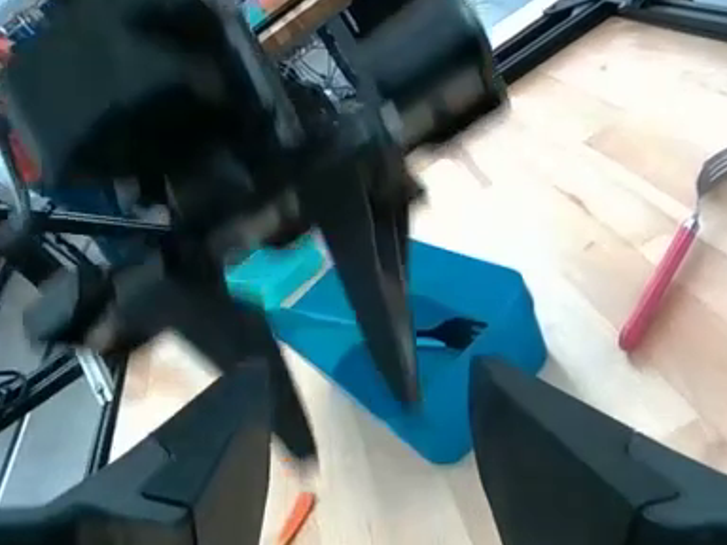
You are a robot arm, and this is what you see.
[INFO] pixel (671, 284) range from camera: 41.0 cm
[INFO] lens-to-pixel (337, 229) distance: 18.4 cm
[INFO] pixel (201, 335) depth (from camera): 19.5 cm
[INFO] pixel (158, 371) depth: 71.2 cm
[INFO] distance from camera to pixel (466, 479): 38.2 cm
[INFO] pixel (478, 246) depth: 54.7 cm
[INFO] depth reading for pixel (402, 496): 39.8 cm
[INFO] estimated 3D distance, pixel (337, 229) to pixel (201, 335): 5.7 cm
